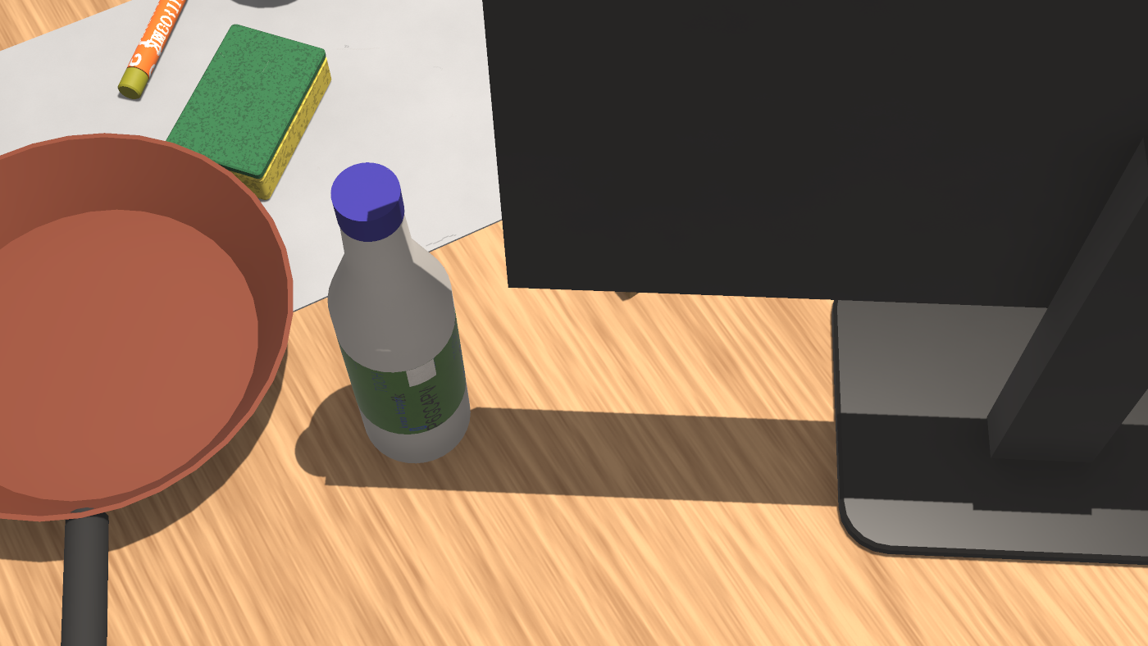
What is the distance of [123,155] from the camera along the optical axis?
90.7 cm

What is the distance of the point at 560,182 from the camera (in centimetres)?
66.8

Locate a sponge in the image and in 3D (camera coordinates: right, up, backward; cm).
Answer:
(253, 105), at (-19.2, 13.1, -92.9)

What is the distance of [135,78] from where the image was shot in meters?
0.96

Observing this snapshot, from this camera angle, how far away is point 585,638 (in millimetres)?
809

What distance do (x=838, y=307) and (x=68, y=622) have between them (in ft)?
1.47

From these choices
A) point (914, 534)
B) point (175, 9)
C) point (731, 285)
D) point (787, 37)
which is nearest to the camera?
point (787, 37)

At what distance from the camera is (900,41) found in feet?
1.88

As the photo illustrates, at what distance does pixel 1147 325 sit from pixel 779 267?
16.8cm

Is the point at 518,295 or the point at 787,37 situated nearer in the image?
the point at 787,37

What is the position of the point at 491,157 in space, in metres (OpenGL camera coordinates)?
(-0.050, 0.101, -0.947)

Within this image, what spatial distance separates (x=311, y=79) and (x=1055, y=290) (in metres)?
0.46

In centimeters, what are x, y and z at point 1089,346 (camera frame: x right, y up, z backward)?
(24.1, -1.1, -72.3)

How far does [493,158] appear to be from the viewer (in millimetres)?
947

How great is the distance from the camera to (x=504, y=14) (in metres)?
0.57

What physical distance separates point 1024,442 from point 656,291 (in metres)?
0.23

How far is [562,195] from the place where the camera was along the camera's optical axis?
26.67 inches

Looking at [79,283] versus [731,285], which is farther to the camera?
[79,283]
